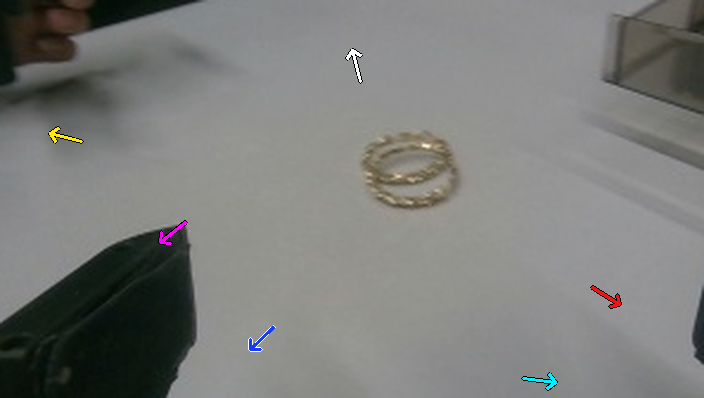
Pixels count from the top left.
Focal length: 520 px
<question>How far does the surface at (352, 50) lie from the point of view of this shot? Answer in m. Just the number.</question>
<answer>0.384</answer>
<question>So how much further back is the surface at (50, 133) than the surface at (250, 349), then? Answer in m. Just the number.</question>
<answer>0.163</answer>
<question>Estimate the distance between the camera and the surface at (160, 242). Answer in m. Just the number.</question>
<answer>0.083</answer>
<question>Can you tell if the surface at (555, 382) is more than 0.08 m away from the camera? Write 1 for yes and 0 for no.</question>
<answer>1</answer>
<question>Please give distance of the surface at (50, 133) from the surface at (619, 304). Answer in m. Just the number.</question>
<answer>0.341</answer>
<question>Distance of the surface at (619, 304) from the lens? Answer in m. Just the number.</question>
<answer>0.166</answer>
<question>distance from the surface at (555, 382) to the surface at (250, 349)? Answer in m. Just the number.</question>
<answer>0.101</answer>
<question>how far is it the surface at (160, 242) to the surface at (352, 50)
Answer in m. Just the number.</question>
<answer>0.324</answer>
